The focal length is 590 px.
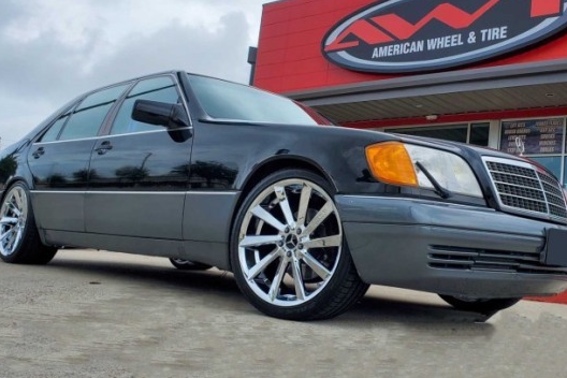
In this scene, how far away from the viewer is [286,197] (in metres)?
3.04

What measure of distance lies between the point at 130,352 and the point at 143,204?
67.8 inches

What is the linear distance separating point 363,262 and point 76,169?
2.66 metres

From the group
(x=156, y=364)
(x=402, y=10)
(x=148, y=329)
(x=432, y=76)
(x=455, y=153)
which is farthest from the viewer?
(x=402, y=10)

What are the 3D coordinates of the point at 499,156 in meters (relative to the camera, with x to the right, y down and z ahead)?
(1.14, -0.17, 3.11)

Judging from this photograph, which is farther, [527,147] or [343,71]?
[343,71]

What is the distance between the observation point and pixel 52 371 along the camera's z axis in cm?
191

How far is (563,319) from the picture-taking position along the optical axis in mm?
3322

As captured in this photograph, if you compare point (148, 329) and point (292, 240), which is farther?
point (292, 240)

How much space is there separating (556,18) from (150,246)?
877 centimetres

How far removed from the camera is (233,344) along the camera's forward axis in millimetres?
2311

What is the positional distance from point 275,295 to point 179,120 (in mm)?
1370

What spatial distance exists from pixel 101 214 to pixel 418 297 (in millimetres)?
2394

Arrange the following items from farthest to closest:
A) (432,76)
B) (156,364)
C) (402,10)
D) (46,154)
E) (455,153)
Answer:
(402,10) > (432,76) > (46,154) > (455,153) > (156,364)

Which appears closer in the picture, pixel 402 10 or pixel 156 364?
pixel 156 364

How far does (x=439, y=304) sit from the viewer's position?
13.4 ft

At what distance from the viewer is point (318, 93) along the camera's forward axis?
11.2 meters

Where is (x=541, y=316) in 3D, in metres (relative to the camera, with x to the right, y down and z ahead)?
(1.46, 0.72, 3.34)

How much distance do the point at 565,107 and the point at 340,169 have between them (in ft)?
28.2

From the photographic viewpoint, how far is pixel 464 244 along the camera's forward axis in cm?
260

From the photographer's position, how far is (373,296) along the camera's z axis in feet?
13.8

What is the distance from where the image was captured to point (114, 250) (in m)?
4.03

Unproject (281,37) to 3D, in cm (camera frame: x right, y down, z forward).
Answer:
(-4, -361, 1410)
